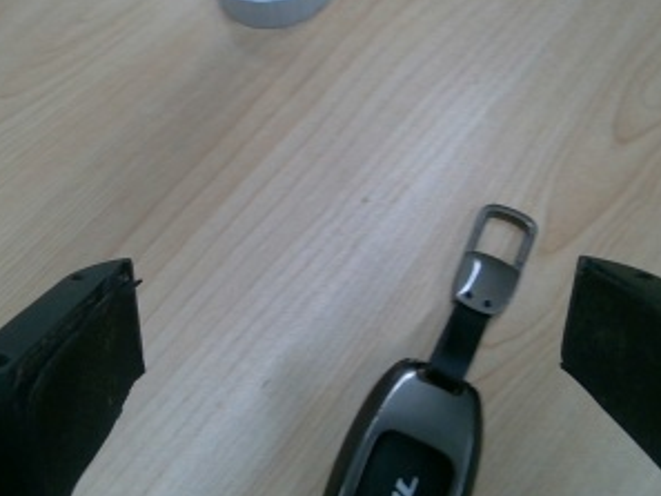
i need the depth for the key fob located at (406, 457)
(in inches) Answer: approx. 5.8 inches
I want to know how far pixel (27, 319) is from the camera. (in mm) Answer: approx. 67 millimetres
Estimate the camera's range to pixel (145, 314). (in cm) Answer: approx. 18.4 centimetres
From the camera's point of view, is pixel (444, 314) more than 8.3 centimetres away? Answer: yes
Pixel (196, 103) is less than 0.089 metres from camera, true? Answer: no
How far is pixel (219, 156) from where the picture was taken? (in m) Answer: approx. 0.203 metres
